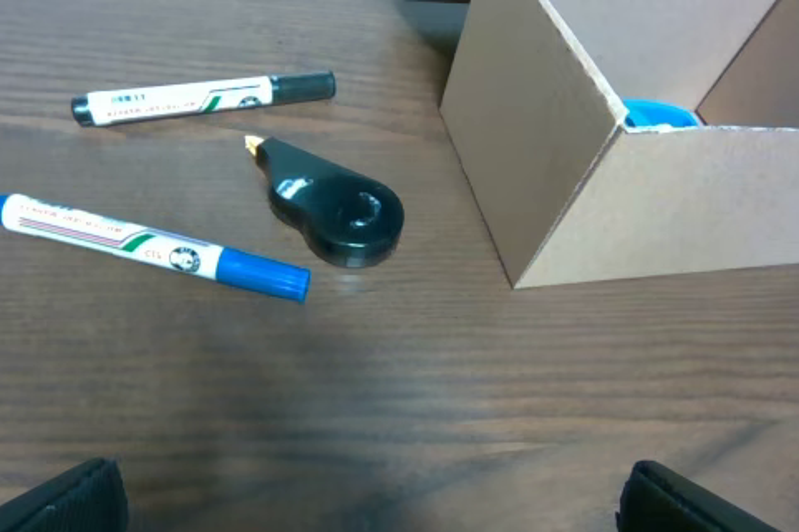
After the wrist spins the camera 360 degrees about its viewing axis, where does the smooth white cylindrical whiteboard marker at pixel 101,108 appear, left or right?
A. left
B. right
A
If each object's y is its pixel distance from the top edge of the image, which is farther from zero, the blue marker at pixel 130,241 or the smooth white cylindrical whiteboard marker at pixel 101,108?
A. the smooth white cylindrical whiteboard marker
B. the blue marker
B
